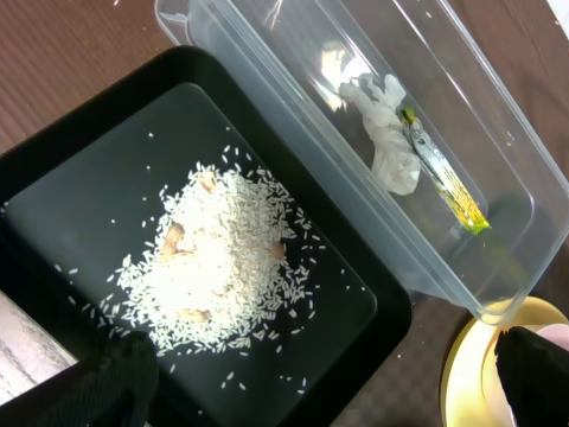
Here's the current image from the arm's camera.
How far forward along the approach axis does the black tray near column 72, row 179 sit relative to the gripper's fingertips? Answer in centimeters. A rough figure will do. 17 centimeters.
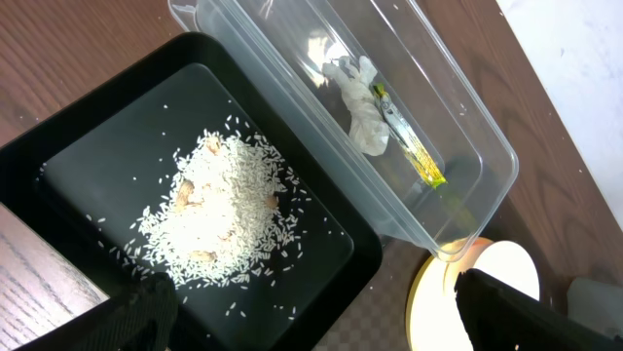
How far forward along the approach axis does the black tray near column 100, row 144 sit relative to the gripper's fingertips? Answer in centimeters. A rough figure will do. 17 centimeters.
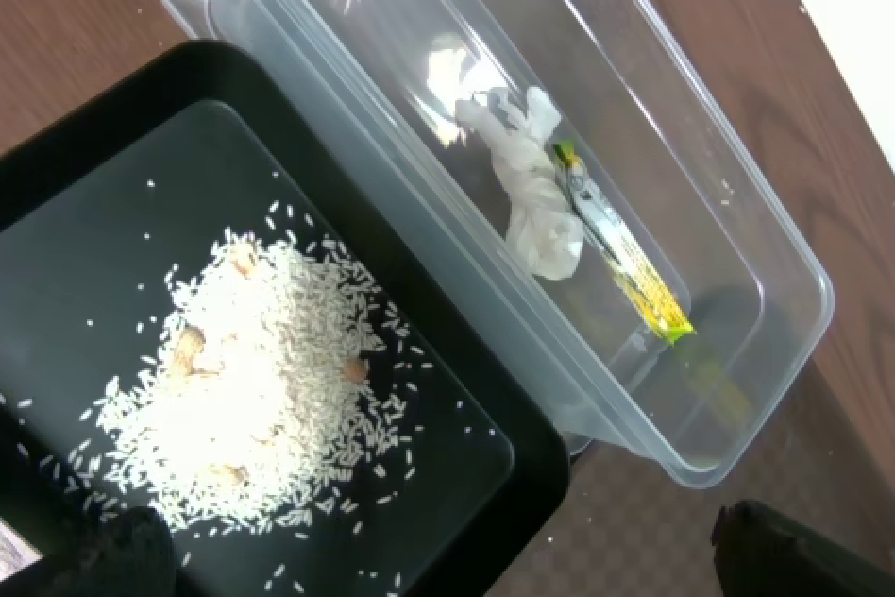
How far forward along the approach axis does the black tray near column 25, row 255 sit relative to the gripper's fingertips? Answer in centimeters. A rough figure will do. 17 centimeters.
